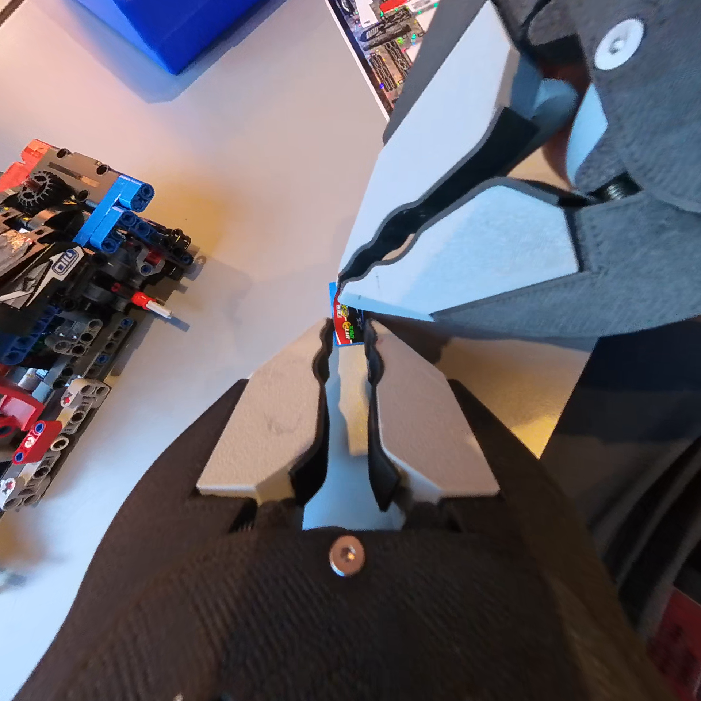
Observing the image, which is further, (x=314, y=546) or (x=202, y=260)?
(x=202, y=260)

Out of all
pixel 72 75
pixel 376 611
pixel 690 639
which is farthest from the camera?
pixel 72 75

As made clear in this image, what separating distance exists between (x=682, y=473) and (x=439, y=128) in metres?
0.184

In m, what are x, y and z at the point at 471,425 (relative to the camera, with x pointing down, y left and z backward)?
(0.020, -0.033, -0.079)

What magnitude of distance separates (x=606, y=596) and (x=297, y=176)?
0.217 meters

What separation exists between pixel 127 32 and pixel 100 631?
1.149ft

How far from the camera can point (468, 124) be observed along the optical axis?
0.072 metres

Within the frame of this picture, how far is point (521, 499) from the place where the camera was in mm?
62

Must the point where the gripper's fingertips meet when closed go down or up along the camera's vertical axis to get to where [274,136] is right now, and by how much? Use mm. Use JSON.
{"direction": "up", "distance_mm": 129}

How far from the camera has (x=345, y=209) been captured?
174 mm

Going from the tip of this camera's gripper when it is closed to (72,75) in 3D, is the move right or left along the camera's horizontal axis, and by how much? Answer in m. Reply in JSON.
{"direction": "left", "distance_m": 0.237}

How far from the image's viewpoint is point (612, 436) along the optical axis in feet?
0.474

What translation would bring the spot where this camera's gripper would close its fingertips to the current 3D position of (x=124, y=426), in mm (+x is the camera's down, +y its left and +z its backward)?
(58, 126, -12)

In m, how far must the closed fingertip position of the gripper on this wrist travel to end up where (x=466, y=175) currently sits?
0.086

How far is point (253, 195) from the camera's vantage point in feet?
0.619

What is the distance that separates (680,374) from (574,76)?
0.159 meters

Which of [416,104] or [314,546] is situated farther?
[416,104]

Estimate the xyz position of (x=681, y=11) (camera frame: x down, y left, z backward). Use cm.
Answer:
(-4.8, -4.7, -4.1)

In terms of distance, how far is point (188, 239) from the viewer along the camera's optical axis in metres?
0.166

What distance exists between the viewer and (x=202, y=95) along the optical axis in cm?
21.9

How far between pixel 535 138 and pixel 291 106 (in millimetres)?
185

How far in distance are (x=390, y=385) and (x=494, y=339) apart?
0.255 ft

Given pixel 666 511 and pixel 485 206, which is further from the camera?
pixel 666 511

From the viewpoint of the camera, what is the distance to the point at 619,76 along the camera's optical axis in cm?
4.8

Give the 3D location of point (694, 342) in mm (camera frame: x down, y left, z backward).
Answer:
(-4, -177, -151)

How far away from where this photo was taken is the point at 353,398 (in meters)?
0.147

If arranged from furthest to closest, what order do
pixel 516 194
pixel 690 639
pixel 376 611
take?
pixel 690 639 → pixel 516 194 → pixel 376 611
